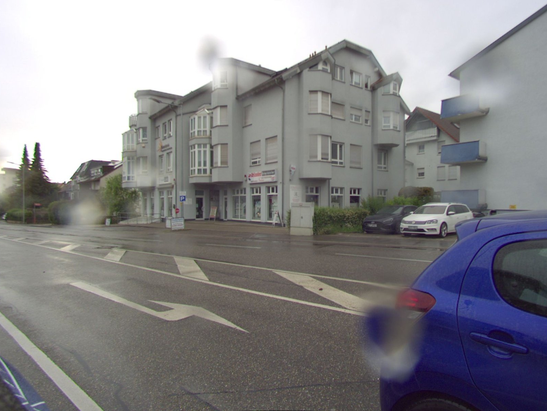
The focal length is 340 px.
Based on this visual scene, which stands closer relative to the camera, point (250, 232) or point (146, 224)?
point (250, 232)

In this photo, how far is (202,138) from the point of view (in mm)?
27229

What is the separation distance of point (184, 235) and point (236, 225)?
6.42 metres

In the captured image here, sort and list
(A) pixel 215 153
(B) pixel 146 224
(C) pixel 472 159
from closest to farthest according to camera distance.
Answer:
(C) pixel 472 159
(A) pixel 215 153
(B) pixel 146 224

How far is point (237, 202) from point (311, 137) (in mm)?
10442

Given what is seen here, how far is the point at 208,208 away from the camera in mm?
30147

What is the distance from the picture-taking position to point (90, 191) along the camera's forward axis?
56.1 meters

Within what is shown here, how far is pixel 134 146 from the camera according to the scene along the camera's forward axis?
113 feet

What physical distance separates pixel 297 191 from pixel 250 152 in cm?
526

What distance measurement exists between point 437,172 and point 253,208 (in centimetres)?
2362

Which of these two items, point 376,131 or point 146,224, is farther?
point 146,224

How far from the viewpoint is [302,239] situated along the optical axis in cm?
1632

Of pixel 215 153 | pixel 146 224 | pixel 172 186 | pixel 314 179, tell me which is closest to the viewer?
pixel 314 179

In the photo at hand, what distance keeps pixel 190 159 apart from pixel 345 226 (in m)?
15.6

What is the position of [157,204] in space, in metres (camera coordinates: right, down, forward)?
(-10.98, -0.08, 32.65)

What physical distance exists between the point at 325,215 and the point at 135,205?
32.6 metres

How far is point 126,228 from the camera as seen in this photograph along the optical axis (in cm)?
2864

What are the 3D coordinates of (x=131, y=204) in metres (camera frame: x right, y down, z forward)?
(-17.22, -0.09, 41.65)

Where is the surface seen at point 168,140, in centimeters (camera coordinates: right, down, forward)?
(-923, -559, 3028)

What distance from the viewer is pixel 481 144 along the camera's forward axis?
1898cm

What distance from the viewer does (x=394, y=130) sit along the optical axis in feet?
88.6

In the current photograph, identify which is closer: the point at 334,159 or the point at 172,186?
the point at 334,159

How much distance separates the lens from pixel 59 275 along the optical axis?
8.03 m
